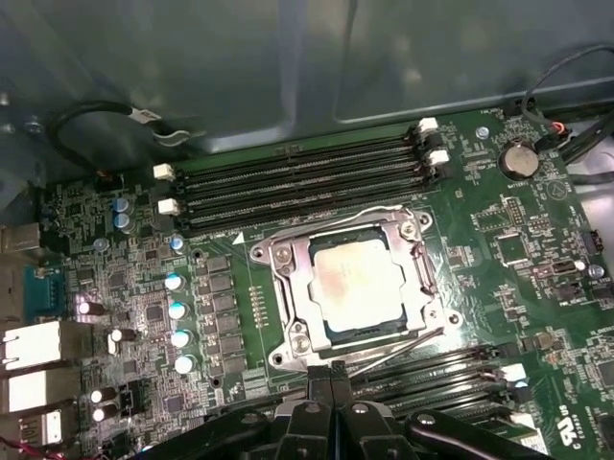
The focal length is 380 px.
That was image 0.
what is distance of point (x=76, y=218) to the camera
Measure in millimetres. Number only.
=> 207
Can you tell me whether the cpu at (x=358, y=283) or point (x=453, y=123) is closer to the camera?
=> cpu at (x=358, y=283)
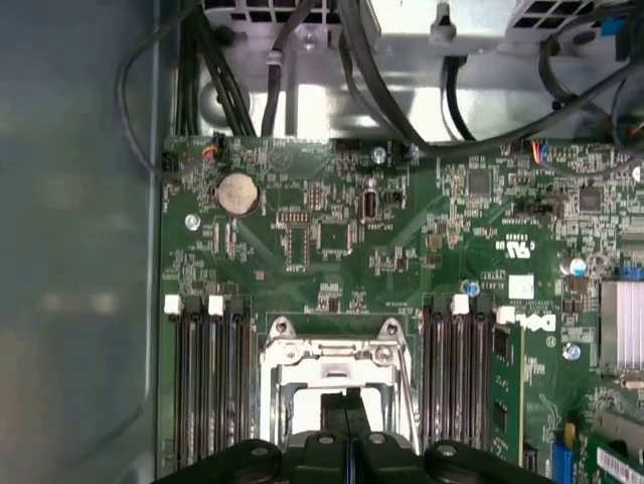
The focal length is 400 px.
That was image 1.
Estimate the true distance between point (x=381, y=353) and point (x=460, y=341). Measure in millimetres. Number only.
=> 41
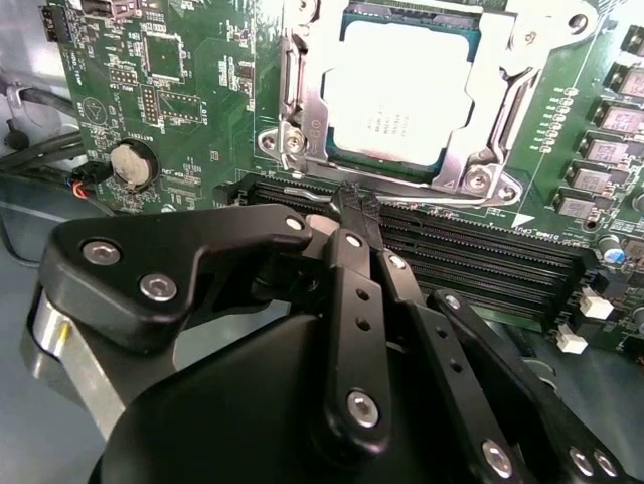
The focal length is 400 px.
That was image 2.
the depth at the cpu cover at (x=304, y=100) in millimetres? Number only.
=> 143
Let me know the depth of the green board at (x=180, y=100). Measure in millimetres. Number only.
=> 164
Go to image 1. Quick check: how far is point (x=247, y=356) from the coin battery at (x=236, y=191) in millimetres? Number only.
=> 83
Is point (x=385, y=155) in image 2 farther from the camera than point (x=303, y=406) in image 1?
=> No
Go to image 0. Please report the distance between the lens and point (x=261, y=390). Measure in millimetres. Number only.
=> 187
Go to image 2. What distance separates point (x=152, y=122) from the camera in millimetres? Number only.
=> 174
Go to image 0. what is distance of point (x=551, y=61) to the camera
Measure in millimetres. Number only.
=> 205
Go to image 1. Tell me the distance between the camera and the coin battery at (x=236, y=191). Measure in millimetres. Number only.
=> 198
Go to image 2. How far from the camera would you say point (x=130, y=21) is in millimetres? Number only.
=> 152
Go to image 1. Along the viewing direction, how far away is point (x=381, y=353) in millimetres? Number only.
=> 196
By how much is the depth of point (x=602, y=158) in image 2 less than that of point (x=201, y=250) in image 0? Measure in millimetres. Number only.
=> 79
